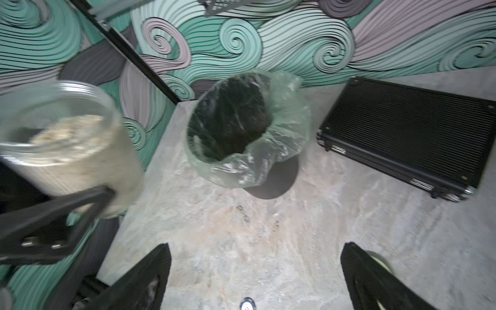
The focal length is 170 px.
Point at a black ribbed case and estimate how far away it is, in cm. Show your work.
Location: (408, 134)
Endpoints: (398, 179), (415, 87)
Apparent size = √((415 - 398)² + (179 - 87)²) = 94 px
Real size ≈ 22.5 cm
Distance from the camera = focal length · real size / apparent size = 170 · 22.5 / 94 = 40.7 cm
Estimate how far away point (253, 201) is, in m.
0.495
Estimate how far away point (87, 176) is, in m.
0.152
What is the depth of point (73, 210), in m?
0.156
